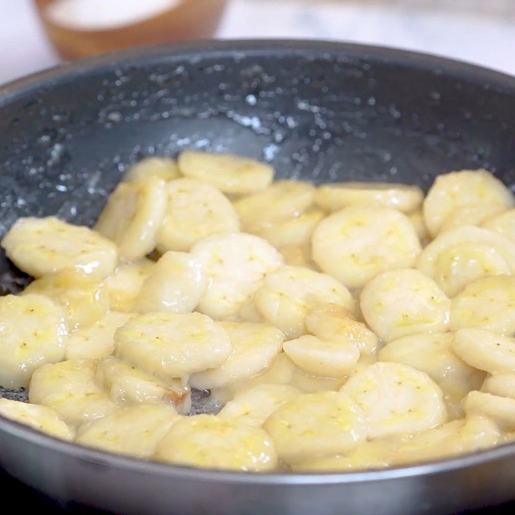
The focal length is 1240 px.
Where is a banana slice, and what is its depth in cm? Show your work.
Pixel: (217, 445)
Opposite edges: (161, 440), (275, 452)
Size in pixels = √((275 − 161)² + (452 − 440)²) = 115 px
True size ≈ 3.2 cm
Depth = focal length × true size ÷ size in pixels = 1240 × 3.2 ÷ 115 = 34.5 cm
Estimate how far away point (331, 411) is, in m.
0.362
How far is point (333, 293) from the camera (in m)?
0.438
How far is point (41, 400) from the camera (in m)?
0.390
